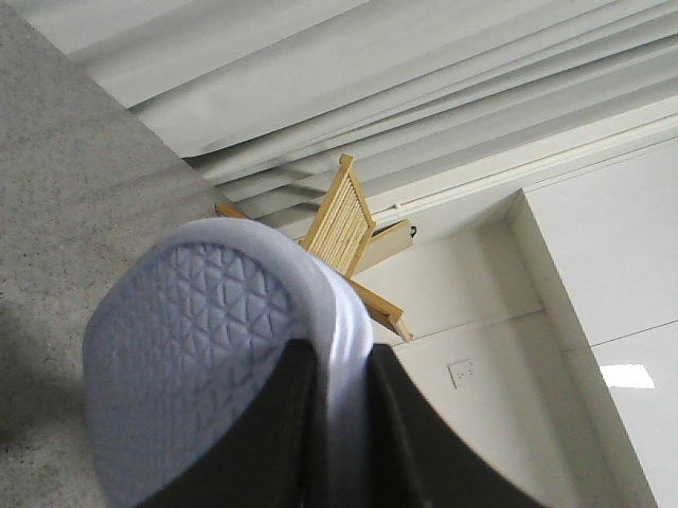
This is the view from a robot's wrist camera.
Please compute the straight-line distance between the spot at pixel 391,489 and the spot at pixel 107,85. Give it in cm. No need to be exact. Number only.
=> 71
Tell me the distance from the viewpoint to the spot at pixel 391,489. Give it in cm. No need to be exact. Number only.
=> 8
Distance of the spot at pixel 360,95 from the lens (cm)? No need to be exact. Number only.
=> 87
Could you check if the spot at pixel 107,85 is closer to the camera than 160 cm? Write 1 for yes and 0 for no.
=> 1
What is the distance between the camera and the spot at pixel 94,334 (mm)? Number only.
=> 174
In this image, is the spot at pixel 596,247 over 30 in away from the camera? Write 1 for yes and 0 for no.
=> 1
